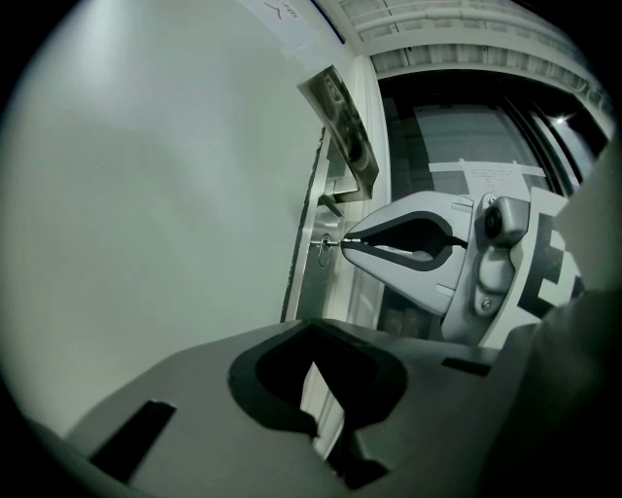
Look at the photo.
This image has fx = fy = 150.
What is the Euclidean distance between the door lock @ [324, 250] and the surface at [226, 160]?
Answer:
about 125 millimetres
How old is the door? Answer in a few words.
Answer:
Can't tell from the photo.
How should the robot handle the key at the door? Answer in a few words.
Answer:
Grip firmly, turn gently.
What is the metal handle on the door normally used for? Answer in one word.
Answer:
Opening
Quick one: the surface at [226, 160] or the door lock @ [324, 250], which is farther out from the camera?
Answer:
the door lock @ [324, 250]
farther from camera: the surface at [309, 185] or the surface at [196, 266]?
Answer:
the surface at [309, 185]
